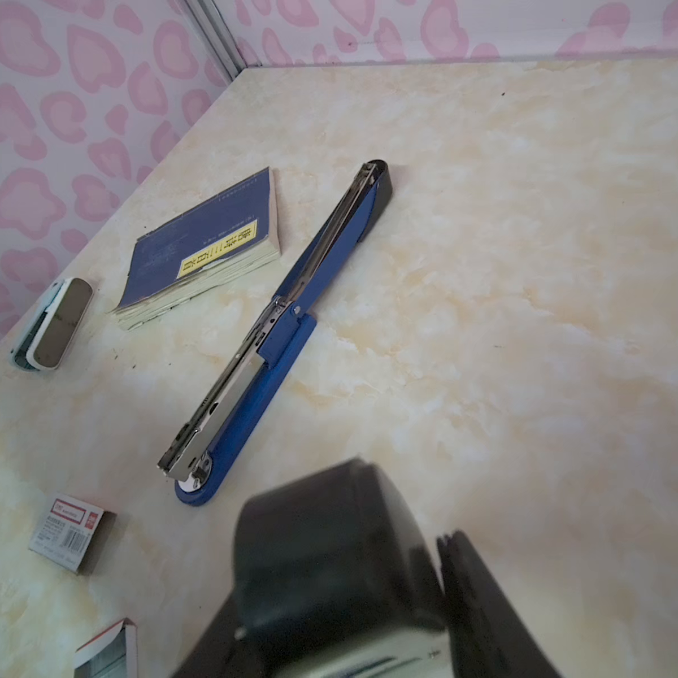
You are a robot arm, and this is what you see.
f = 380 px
To head to the dark blue booklet, should the long blue stapler move down or up in the image?
up
Which way, right or left, should the long blue stapler be shifted to be centred horizontally in the image?
right
With the wrist camera held in place, toward which side should the dark blue booklet be moved to centre it horizontally in the image?
right
With the gripper camera view in mind, would the long blue stapler be wider than 0.02 meters? (yes/no)
yes
